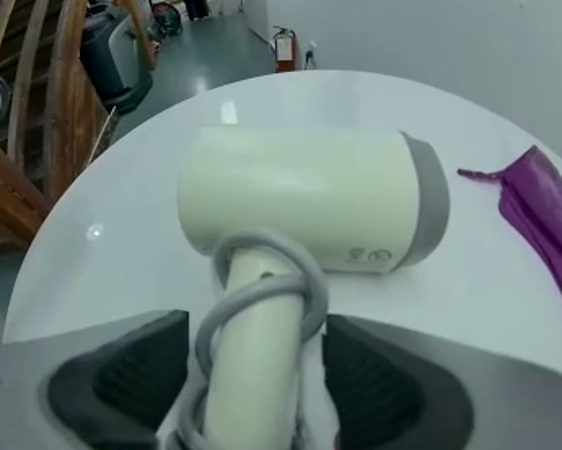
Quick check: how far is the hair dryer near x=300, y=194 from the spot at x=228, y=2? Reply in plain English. My estimate is 558.0 cm.
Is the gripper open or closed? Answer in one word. Open
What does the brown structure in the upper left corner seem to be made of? It seems to be made of wood.
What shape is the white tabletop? The white tabletop looks round.
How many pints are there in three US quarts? Six pints
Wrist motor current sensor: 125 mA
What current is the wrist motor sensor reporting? The wrist motor sensor is reporting 125 mA.
